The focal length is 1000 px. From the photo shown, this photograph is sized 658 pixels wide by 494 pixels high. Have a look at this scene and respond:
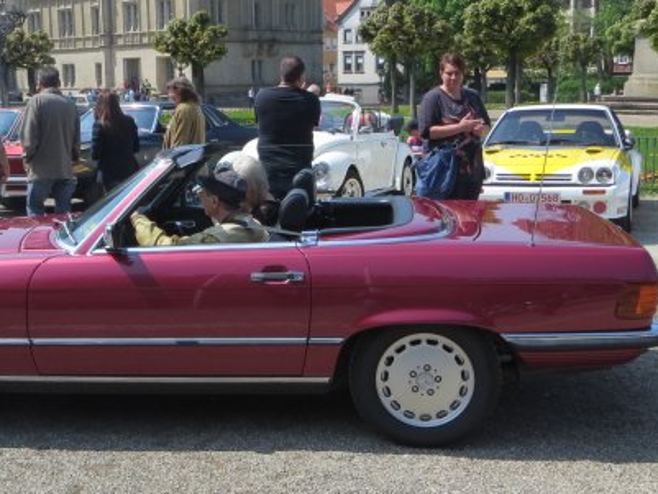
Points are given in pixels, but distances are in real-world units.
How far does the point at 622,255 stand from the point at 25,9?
62.0 feet

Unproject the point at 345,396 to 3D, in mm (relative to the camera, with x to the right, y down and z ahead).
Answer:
(90, 864, 5826)

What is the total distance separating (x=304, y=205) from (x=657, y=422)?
85.8 inches

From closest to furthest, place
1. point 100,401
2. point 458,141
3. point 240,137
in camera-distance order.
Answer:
point 100,401, point 458,141, point 240,137

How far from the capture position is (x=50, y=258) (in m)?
4.90

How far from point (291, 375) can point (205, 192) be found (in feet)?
3.43

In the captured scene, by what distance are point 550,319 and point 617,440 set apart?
791 mm

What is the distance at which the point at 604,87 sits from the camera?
67097mm

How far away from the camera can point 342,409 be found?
18.2 ft

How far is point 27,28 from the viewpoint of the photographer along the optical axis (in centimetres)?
7280

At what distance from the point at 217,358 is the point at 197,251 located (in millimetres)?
529

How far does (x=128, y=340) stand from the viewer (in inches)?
190

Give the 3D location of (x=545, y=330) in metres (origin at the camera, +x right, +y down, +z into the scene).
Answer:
(1.02, 0.40, 4.86)

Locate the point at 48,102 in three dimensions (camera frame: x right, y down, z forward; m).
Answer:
(-2.61, -1.35, 9.13)

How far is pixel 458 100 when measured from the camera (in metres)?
8.46

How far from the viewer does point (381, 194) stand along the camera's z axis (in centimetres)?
601

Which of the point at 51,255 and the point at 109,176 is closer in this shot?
the point at 51,255

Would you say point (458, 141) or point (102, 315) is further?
point (458, 141)

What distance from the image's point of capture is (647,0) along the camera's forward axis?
30737 mm

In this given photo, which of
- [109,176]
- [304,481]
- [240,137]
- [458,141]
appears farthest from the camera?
[240,137]

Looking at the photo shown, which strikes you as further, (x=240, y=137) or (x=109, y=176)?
(x=240, y=137)

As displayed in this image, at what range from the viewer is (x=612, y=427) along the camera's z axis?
5.33m

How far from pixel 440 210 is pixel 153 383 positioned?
1.93 meters
